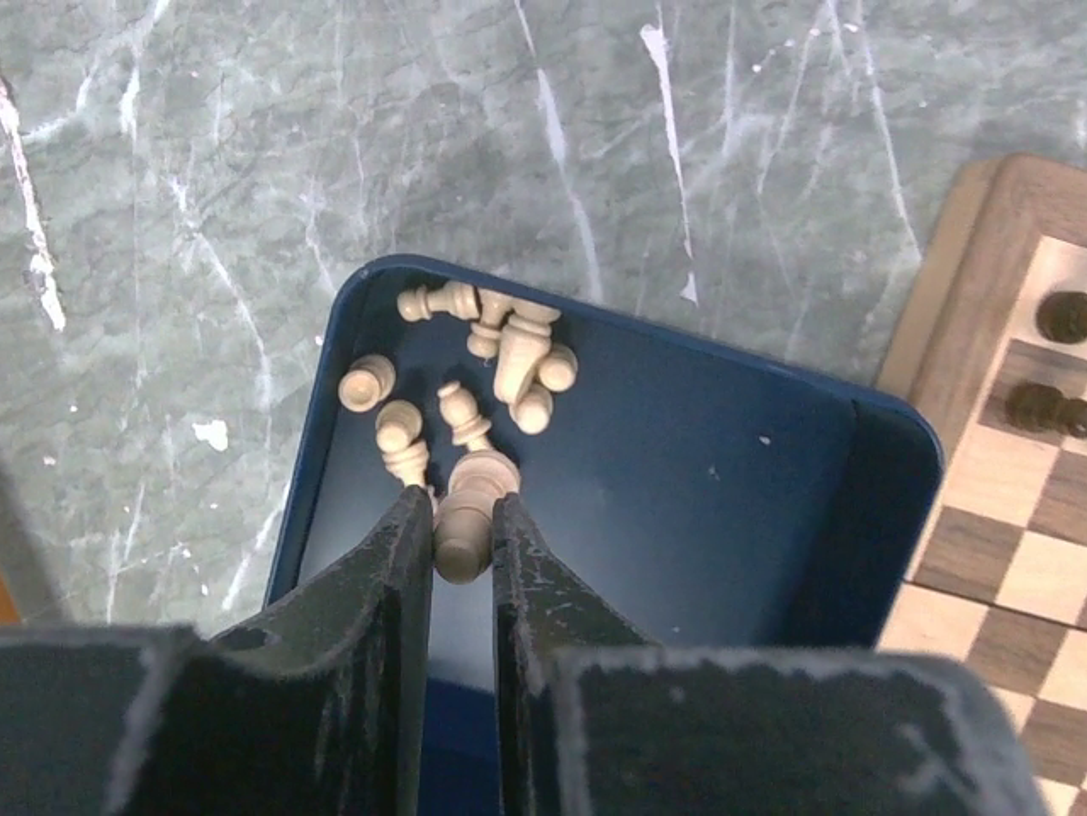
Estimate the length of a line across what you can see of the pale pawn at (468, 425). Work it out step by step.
Real size ≈ 2.6 cm
Edges: (450, 384), (479, 449)
Size in the image = √((479 - 450)² + (449 - 384)²) = 71 px
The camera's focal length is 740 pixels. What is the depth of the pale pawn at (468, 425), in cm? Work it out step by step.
Depth = focal length × real size / size in the image = 740 × 2.6 / 71 = 27.1 cm
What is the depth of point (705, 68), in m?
0.24
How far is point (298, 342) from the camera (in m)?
0.26
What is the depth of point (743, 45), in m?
0.24
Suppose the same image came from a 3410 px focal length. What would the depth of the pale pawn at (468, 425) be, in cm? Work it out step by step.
Depth = focal length × real size / size in the image = 3410 × 2.6 / 71 = 124.9 cm
